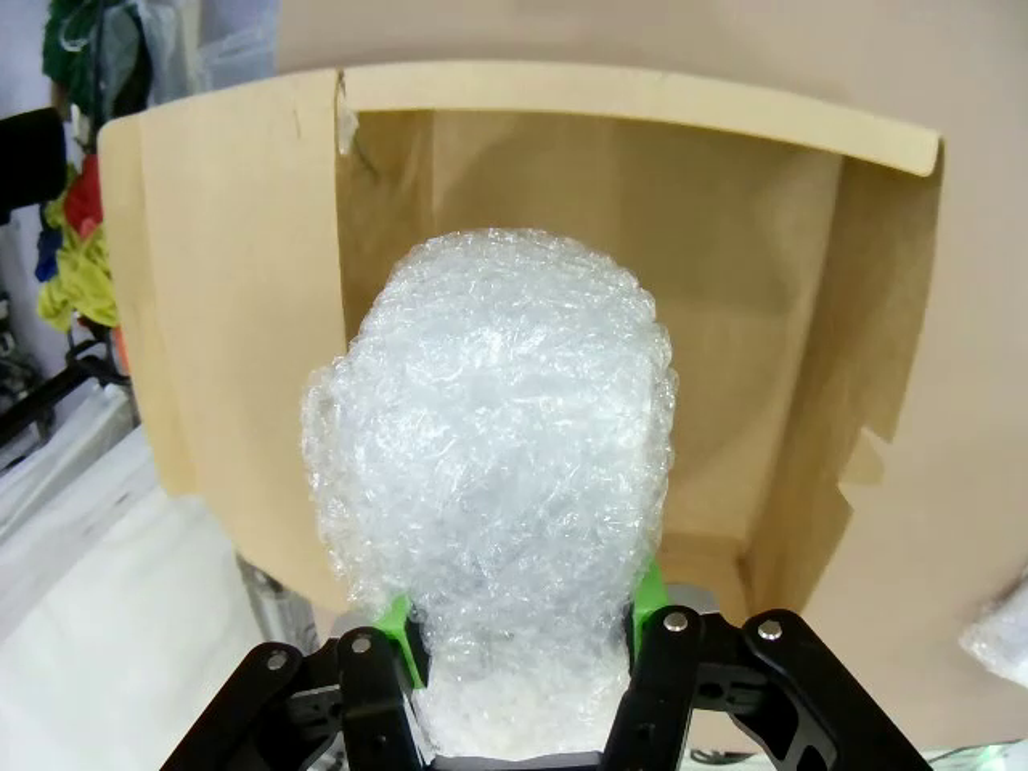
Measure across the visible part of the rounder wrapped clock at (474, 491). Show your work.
Physical size ≈ 8.0 cm
Opposite edges: (309, 480), (663, 504)
Apparent size = √((663 - 309)² + (504 - 480)²) = 355 px
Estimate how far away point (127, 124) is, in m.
0.230
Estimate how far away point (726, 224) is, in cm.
23.2
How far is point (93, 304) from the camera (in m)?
1.123
